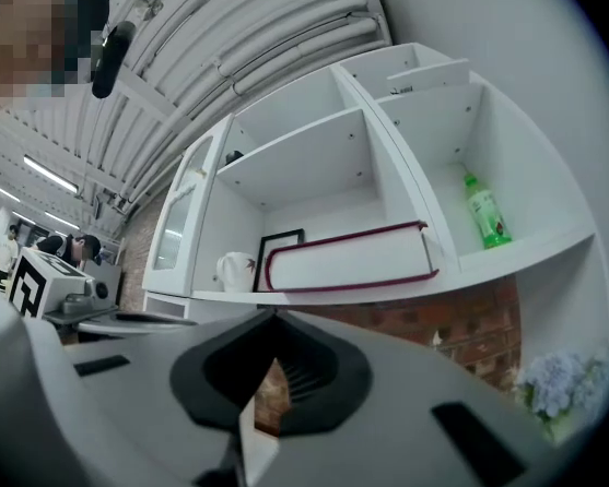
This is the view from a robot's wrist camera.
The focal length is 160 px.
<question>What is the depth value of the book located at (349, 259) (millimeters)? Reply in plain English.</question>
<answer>Maybe 166 millimetres.</answer>
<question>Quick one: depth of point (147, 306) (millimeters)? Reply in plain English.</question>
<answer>About 359 millimetres from the camera.</answer>
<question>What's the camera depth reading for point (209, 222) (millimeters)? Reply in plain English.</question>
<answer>I'd say 353 millimetres.</answer>
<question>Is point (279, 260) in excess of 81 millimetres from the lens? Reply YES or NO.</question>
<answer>YES</answer>
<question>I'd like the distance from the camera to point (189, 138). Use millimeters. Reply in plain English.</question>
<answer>1044 millimetres from the camera.</answer>
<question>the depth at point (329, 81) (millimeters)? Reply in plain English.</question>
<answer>400 millimetres or so.</answer>
